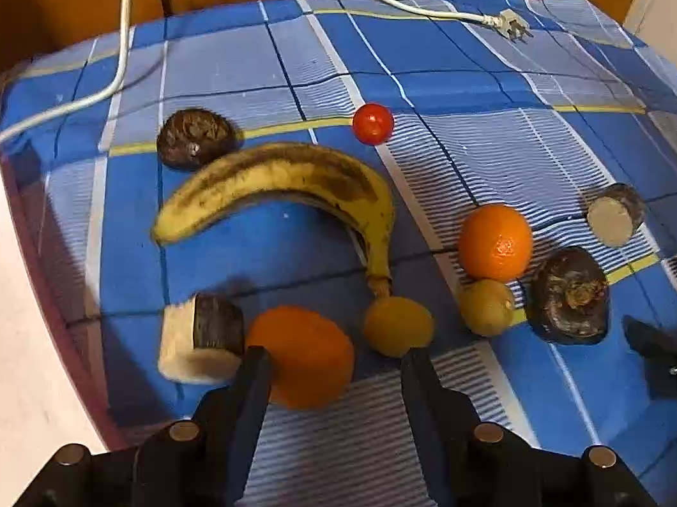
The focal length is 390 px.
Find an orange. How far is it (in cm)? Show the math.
Location: (311, 351)
Endpoints: (282, 306), (325, 404)
Size in the image = √((325 - 282)² + (404 - 306)²) = 107 px
Actual size ≈ 3.9 cm
Depth = focal length × actual size / size in the image = 390 × 3.9 / 107 = 14.2 cm
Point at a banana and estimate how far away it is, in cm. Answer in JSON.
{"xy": [333, 181], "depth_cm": 19.0}
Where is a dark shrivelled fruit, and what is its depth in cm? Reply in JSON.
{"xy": [567, 296], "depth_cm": 16.1}
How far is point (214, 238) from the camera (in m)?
0.19
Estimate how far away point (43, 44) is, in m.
0.29
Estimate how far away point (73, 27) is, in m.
0.30
